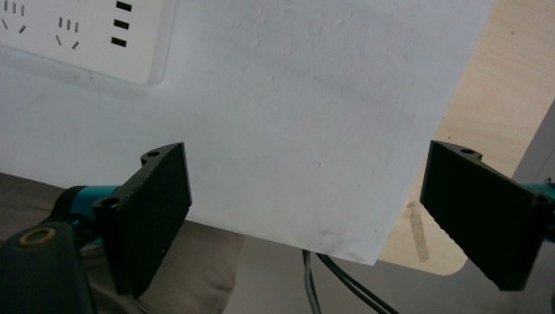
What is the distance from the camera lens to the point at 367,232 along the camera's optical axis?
1.028 ft

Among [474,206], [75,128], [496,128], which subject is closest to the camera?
[474,206]

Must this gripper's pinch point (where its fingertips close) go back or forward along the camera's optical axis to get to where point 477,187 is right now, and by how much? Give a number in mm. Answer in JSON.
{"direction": "back", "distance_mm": 31}

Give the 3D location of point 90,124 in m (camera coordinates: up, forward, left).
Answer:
(0.031, 0.279, 0.184)

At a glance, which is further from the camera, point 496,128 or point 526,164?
point 526,164

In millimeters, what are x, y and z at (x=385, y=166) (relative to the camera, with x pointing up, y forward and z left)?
(-11, 293, -112)

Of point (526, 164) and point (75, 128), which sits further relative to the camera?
point (526, 164)

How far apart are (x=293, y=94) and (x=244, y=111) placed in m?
0.051

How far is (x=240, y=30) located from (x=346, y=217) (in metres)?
0.217

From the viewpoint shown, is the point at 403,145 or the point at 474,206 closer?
the point at 474,206

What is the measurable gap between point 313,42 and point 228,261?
1.212 ft

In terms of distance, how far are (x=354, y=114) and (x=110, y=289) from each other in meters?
0.449

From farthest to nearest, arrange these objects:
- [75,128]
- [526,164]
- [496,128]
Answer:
[526,164], [496,128], [75,128]

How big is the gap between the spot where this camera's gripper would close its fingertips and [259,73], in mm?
179

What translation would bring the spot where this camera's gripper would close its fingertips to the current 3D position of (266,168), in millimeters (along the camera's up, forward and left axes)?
(-5, 180, 20)

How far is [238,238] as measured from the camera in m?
0.476

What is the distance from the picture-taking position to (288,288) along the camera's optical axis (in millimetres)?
1080

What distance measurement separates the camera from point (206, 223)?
308 mm

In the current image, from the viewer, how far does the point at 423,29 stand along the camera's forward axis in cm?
25.9

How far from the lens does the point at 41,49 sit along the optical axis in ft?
0.766

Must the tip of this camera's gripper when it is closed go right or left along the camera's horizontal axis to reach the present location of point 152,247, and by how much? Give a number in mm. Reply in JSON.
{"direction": "left", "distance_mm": 43}

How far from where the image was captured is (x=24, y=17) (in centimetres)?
22.7

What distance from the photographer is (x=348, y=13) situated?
0.255 m

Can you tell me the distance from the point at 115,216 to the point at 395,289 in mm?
1246

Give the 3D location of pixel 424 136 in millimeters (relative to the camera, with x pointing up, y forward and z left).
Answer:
(20, 285, -148)

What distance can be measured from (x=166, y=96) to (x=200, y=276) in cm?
31.1

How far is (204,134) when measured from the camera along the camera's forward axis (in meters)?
0.282
